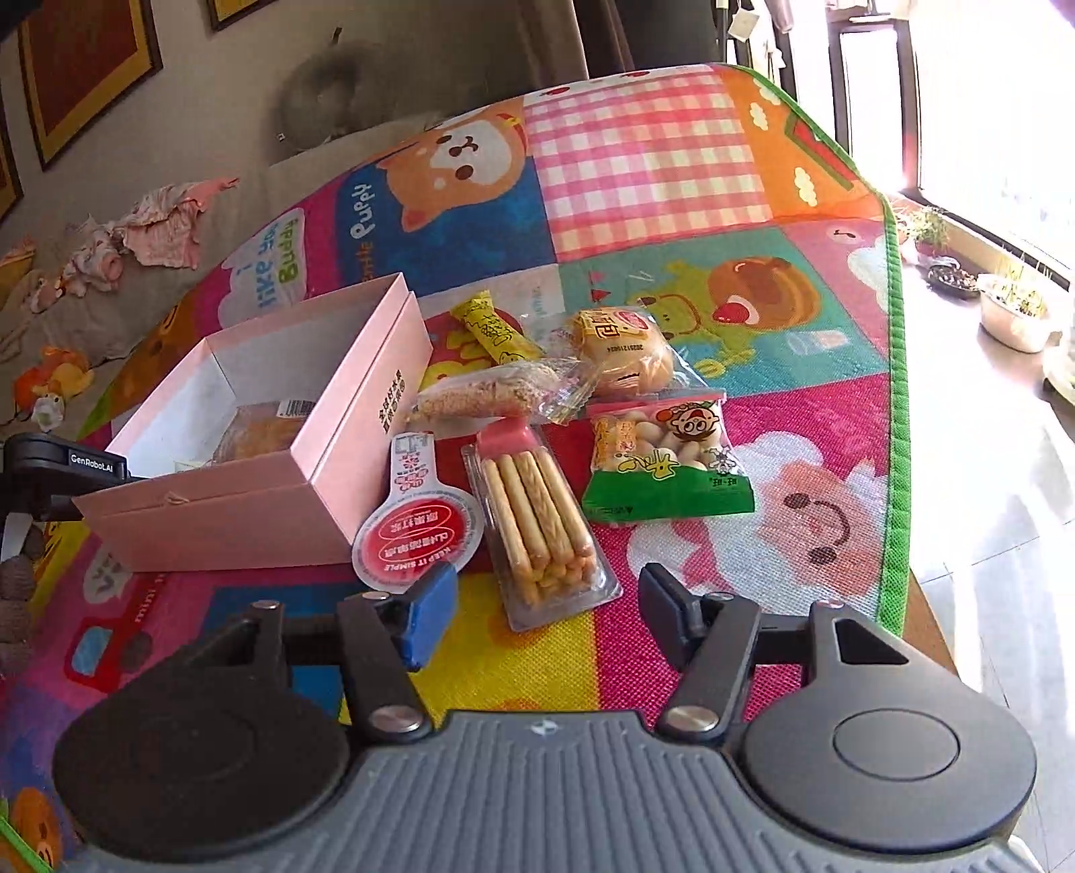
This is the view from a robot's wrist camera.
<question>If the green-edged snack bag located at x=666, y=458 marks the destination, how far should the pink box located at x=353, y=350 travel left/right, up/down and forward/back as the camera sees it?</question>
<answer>Right 15.0cm; down 5.5cm; back 2.7cm</answer>
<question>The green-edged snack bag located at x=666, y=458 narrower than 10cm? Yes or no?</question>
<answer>Yes</answer>
